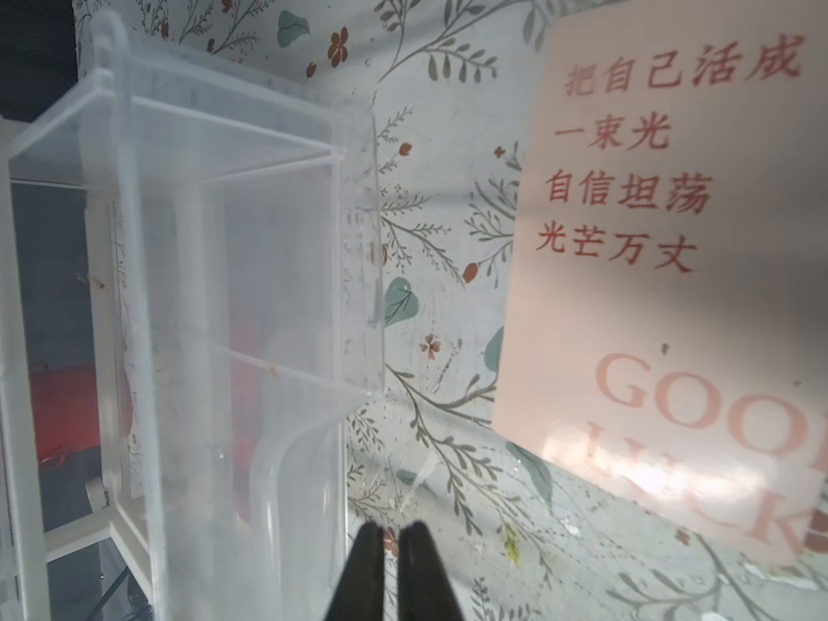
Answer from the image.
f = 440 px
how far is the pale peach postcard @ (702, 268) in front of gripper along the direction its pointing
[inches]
2.1 in

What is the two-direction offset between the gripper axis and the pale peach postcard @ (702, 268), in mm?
87 mm right, 40 mm up

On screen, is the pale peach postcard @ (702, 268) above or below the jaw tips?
above

